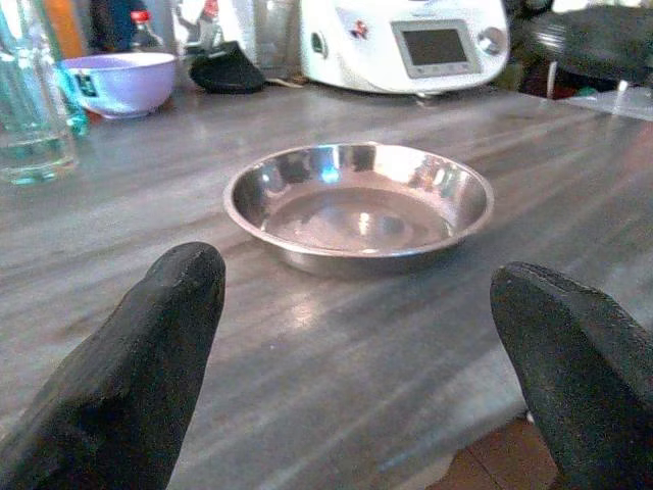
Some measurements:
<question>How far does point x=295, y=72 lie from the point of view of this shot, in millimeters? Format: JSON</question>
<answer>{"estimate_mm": 666}</answer>
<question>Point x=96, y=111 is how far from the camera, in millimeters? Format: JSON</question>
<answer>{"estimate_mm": 473}</answer>
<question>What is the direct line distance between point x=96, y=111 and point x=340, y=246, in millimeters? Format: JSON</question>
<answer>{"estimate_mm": 395}</answer>
